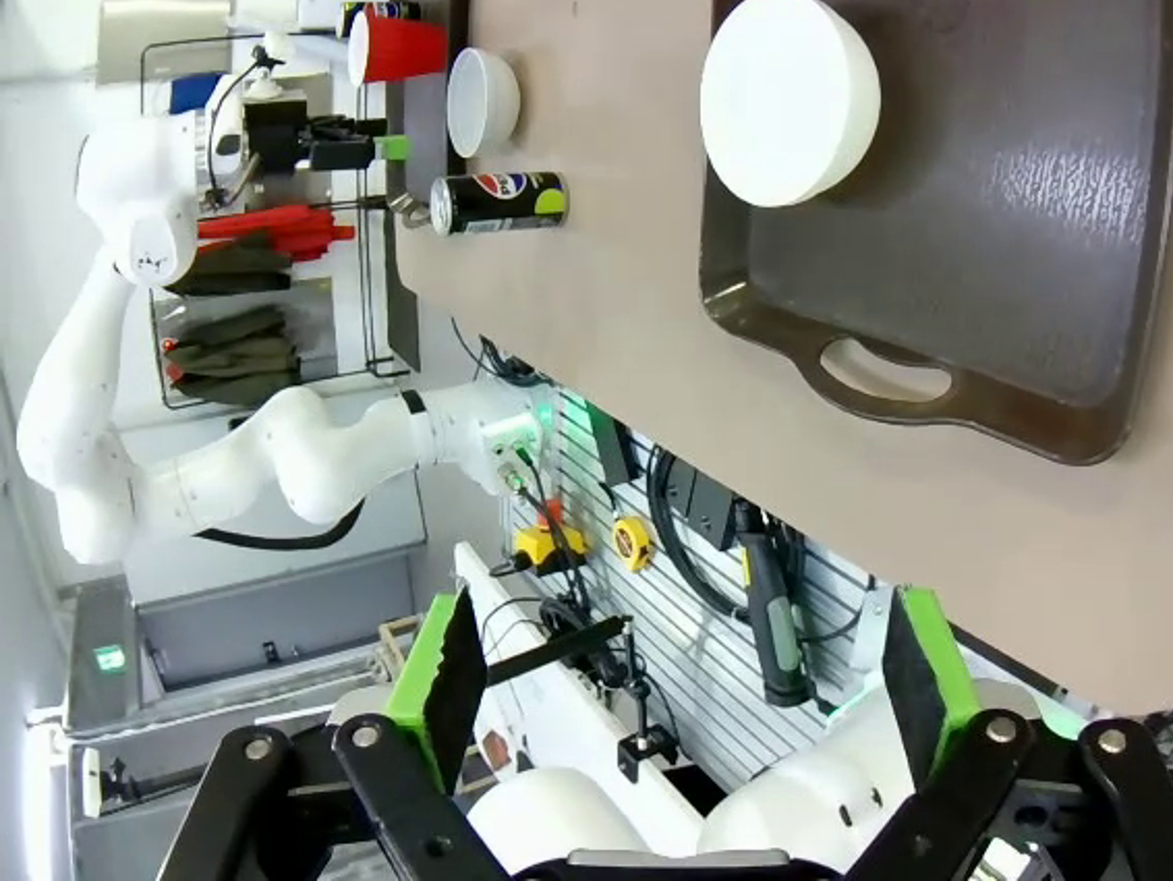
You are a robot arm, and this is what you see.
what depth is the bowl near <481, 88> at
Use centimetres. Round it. About 70 cm from the camera.
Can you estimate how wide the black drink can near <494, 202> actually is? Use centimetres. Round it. Looks like 5 cm.
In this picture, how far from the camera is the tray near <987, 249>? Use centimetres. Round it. Roughly 33 cm.
